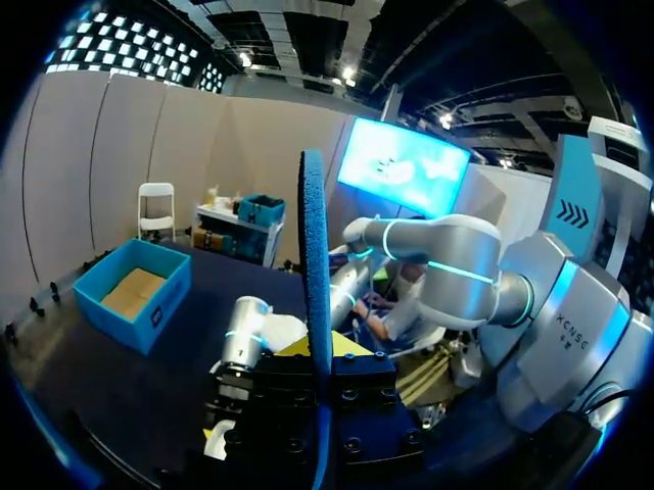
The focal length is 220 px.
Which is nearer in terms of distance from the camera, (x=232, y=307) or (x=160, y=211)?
(x=232, y=307)

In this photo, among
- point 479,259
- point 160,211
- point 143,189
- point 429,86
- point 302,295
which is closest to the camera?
point 479,259

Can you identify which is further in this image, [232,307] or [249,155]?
[249,155]

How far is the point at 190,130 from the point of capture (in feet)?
6.039

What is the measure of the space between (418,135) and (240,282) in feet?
5.395

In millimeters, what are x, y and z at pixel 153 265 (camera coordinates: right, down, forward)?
(-682, 63, 660)

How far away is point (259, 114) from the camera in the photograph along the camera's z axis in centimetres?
201.1

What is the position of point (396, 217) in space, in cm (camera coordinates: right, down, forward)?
(71.9, -32.3, 207.5)

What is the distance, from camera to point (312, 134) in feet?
6.634

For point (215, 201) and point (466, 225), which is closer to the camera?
point (466, 225)

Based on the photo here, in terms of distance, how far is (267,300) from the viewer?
32.28 inches

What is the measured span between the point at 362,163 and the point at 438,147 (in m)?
0.693

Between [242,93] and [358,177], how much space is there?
6.117 m

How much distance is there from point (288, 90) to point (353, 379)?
6.996 metres

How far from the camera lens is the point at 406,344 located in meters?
0.984

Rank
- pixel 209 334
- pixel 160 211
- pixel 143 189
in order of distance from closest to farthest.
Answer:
pixel 209 334 < pixel 143 189 < pixel 160 211

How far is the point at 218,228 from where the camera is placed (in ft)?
5.958

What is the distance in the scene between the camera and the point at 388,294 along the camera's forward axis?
2.014 metres

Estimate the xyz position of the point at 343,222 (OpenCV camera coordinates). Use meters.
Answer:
(0.191, -0.290, 2.220)

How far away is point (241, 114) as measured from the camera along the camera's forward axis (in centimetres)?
202.9

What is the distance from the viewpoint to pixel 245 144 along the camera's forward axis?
84.83 inches

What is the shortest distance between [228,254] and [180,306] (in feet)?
4.231

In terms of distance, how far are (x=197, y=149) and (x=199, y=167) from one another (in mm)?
242
